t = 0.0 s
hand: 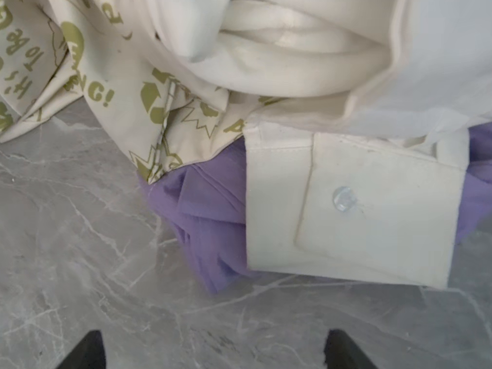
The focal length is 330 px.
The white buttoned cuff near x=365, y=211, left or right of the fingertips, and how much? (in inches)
right 2.9

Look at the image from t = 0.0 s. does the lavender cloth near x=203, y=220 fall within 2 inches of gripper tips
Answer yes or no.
no

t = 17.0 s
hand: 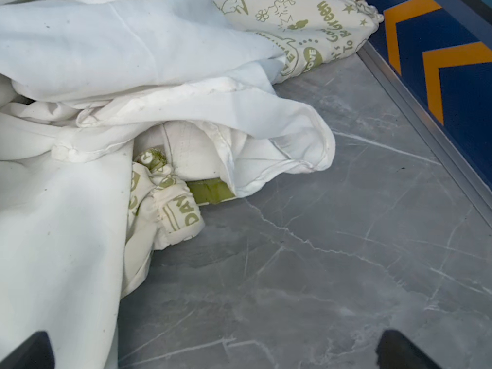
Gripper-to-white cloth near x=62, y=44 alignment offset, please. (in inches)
left 3.1 and up 2.4

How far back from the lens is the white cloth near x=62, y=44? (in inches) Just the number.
6.8

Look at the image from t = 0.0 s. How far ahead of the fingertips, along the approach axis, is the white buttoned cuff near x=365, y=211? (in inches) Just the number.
2.6

